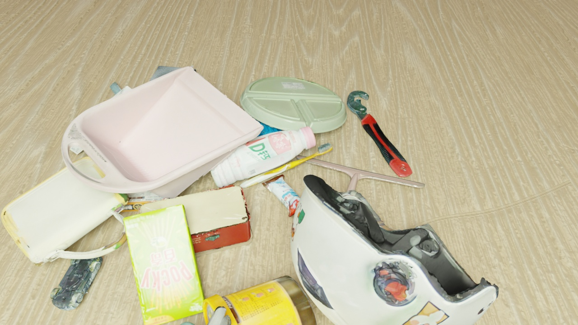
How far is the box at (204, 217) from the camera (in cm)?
66.2
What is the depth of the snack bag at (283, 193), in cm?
73.2
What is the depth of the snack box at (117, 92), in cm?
80.7
